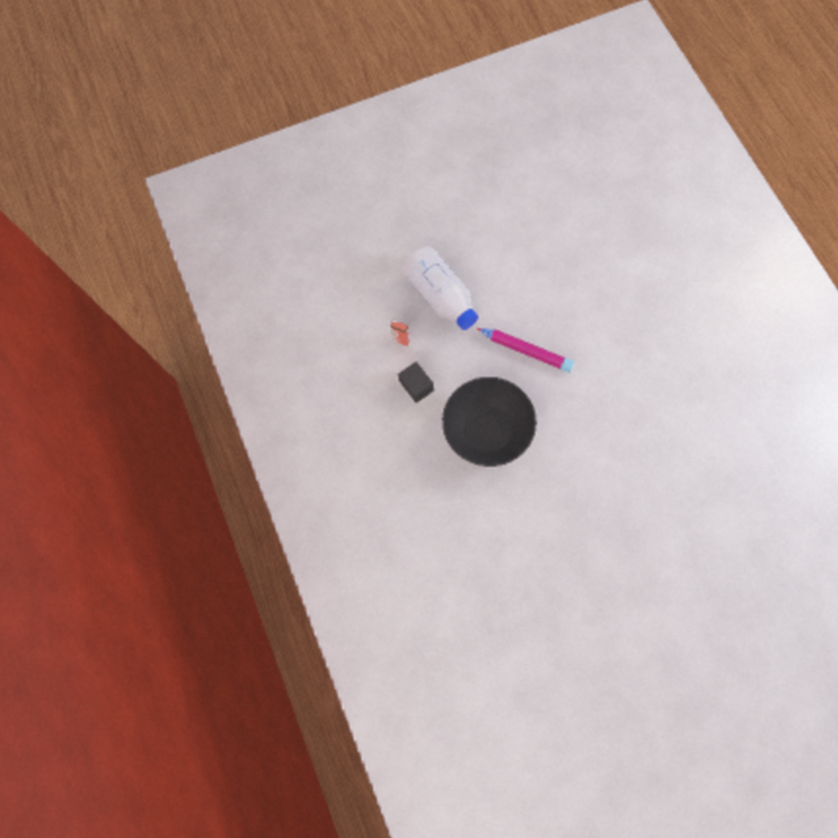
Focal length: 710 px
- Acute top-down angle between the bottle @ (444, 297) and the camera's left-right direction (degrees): 54
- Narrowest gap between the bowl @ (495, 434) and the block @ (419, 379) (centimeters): 3.2
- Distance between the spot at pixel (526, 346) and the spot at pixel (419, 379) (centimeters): 15.6
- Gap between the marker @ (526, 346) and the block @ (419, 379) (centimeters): 10.0
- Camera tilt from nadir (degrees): 18
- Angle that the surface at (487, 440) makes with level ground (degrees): 2
